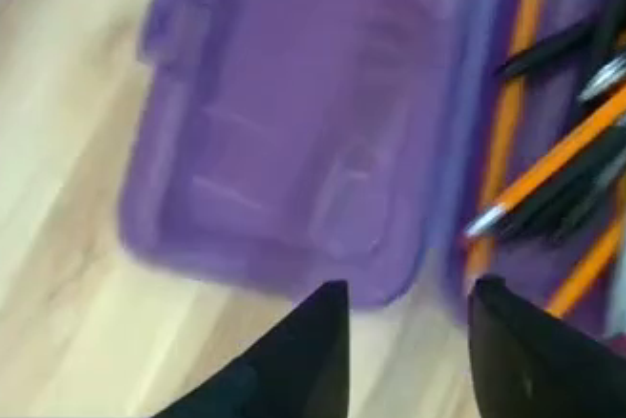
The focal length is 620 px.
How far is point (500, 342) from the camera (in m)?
0.09
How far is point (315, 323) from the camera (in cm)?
8.6
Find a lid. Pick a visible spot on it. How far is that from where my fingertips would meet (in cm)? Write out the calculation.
Where the fingertips would meet: at (414, 308), depth ≈ 11.0 cm
Lid: at (304, 25), depth ≈ 29.1 cm
Forward = object depth − fingertip depth = 29.1 − 11.0 = 18.1 cm
Right of the fingertips ≈ -3.5 cm
Down from the fingertips ≈ -10.1 cm
Total distance = √(forward² + right² + down²) = √(18.1² + (-3.5)² + (-10.1)²) = 21.0 cm
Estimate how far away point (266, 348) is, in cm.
7.8
